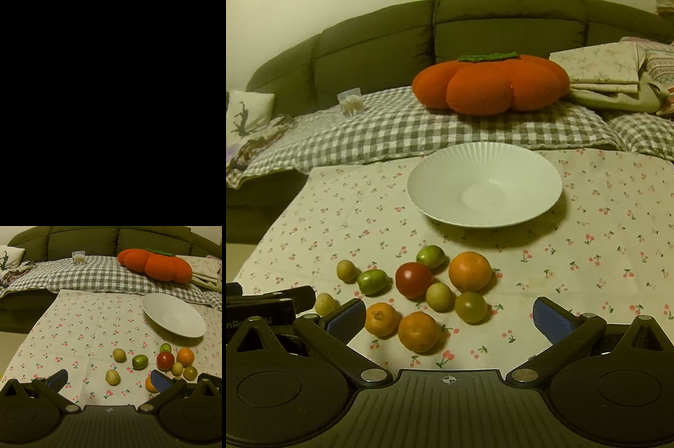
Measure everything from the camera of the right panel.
> Which lies at the greater depth: the orange pumpkin cushion seen at (491, 83) or the red tomato seen at (412, 283)?
orange pumpkin cushion
> Identify the one closer to the camera: the empty white plate seen at (484, 162) or the surface at (365, 113).
empty white plate seen at (484, 162)
> The surface at (424, 26) to the red tomato seen at (412, 283), how far? I need it in cm.
101.1
> Depth of the surface at (561, 282) from the viewer? I need it in cm.
24.3
